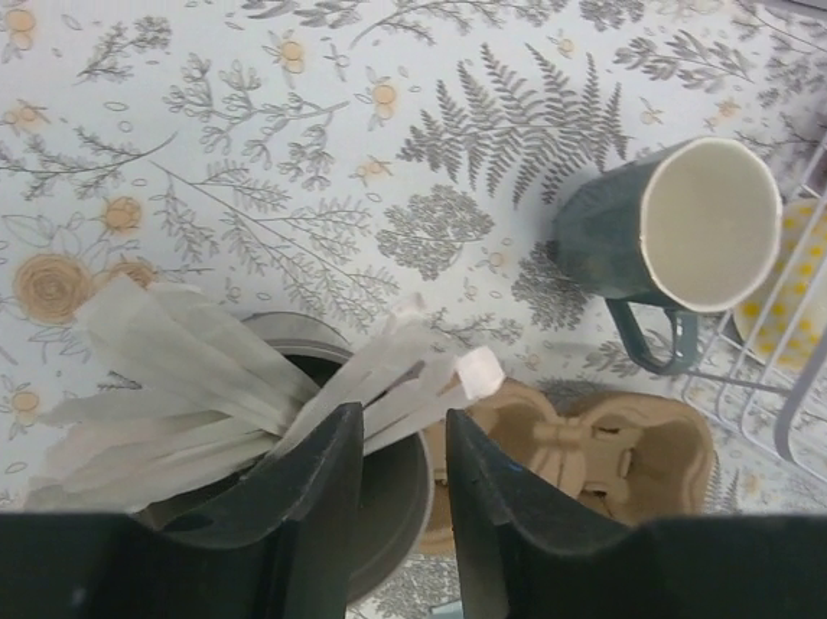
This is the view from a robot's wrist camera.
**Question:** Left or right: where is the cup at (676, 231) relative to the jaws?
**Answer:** Right.

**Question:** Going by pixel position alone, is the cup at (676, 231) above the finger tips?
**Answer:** Yes.

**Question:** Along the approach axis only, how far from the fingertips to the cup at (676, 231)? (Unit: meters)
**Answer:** Around 0.149 meters.

